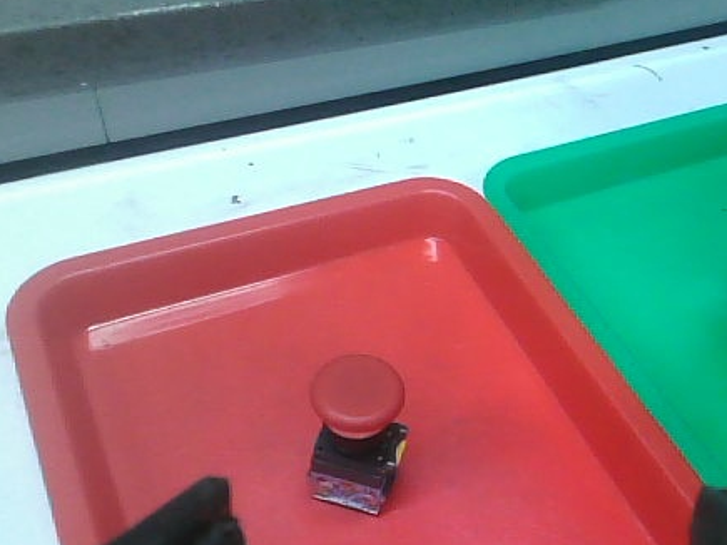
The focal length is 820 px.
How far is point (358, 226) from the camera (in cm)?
47.5
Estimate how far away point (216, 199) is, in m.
0.504
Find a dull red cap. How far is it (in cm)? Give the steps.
Pixel: (356, 390)
Edge pixels: (324, 420), (392, 366)
Size in the image = √((392 - 324)² + (420 - 366)²) = 87 px
Real size ≈ 3.6 cm
Distance = focal length × real size / size in the image = 820 × 3.6 / 87 = 33.9 cm
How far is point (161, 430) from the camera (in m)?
0.394
